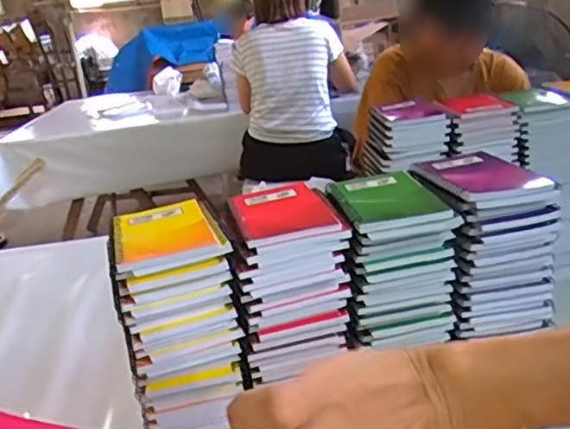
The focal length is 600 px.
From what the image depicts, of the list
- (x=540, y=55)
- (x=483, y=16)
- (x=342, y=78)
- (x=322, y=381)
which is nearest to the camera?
(x=322, y=381)

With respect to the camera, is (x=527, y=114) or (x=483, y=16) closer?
(x=527, y=114)

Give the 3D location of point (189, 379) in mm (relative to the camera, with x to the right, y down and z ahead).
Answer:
(-83, 143, 522)

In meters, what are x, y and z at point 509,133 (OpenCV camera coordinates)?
(0.316, -0.114, 0.850)

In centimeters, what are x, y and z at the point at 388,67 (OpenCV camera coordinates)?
(24.7, -35.0, 144.0)

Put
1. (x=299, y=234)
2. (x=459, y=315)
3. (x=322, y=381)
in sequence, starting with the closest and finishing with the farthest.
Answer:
(x=322, y=381)
(x=299, y=234)
(x=459, y=315)

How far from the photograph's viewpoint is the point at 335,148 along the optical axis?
2447 mm

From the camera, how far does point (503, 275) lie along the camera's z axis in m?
0.553

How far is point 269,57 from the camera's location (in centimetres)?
237.0

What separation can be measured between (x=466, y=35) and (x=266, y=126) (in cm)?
115.3

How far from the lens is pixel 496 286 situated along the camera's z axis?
1.824 feet

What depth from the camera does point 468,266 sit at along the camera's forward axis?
549 mm

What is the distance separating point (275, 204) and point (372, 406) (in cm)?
34.2

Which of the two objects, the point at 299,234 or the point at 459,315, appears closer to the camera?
the point at 299,234

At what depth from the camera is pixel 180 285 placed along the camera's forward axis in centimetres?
49.3

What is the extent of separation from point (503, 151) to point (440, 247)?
0.384 metres

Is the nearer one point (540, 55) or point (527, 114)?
point (527, 114)

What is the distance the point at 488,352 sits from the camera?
27.5cm

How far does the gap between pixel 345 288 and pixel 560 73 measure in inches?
85.18

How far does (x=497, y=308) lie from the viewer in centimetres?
56.3

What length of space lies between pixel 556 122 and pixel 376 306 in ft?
1.641

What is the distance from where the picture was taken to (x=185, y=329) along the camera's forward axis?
50.8 cm

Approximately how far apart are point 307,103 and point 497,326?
6.165ft
